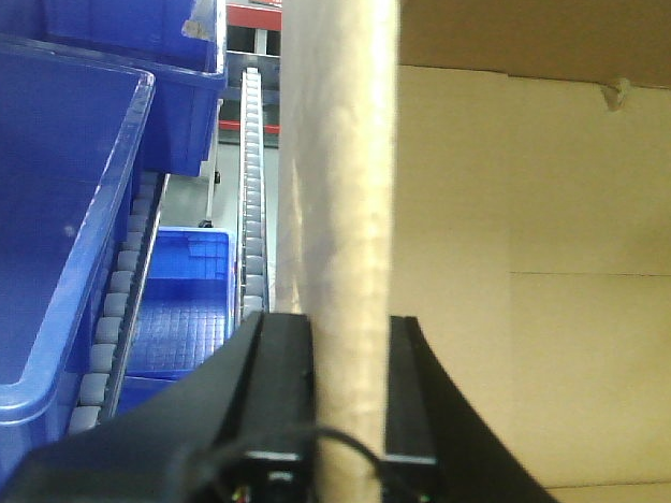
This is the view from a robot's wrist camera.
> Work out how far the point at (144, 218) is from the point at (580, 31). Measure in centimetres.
54.4 centimetres
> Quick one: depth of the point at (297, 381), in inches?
3.6 inches
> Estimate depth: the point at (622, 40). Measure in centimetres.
30.8 centimetres
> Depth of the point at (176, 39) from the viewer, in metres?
0.907 metres
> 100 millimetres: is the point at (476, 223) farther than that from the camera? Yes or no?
Yes
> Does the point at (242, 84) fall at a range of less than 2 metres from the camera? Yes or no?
Yes
